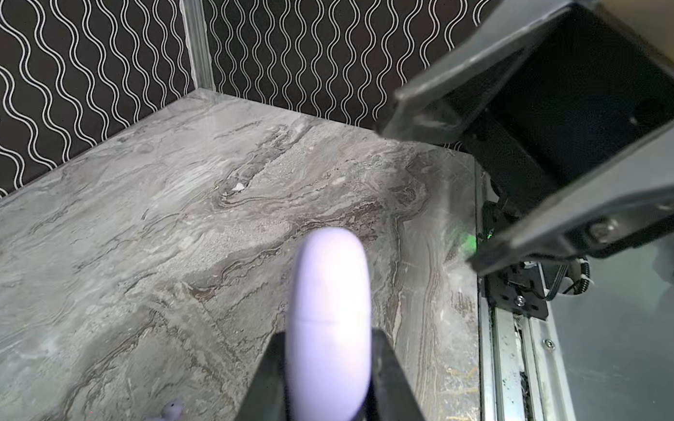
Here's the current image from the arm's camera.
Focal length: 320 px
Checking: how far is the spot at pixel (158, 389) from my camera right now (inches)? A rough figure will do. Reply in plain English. The spot at pixel (158, 389) sits 14 inches from the camera.
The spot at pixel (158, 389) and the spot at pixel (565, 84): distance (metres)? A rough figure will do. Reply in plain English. The Euclidean distance from the spot at pixel (158, 389) to the spot at pixel (565, 84) measures 0.40 metres.
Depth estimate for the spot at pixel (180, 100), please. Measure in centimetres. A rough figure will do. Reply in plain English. The spot at pixel (180, 100) lies at roughly 78 centimetres from the camera.
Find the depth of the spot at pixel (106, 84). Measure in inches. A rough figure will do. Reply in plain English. The distance between the lens and the spot at pixel (106, 84) is 25 inches.
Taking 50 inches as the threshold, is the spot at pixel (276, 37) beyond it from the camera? nope
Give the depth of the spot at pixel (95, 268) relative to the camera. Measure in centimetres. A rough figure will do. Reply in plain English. Looking through the camera, the spot at pixel (95, 268) is about 43 centimetres away.
